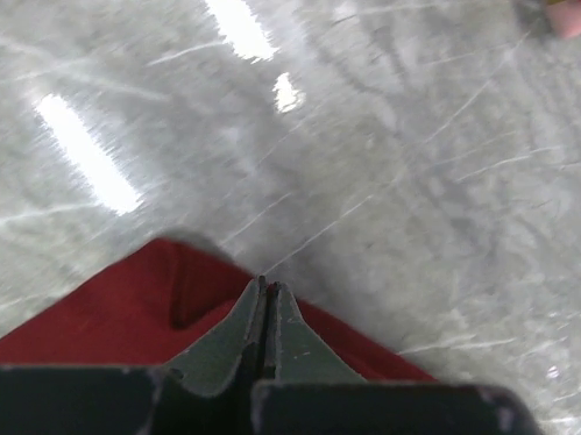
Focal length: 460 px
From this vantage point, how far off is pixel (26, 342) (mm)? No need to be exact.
199 millimetres
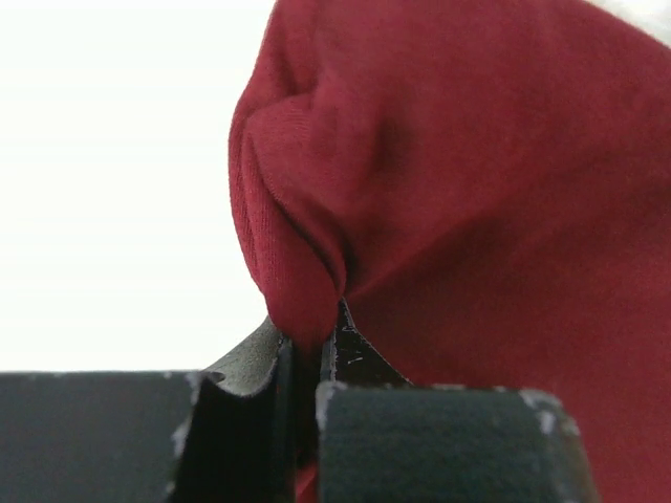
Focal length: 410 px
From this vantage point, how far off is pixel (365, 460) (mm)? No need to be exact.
30 millimetres
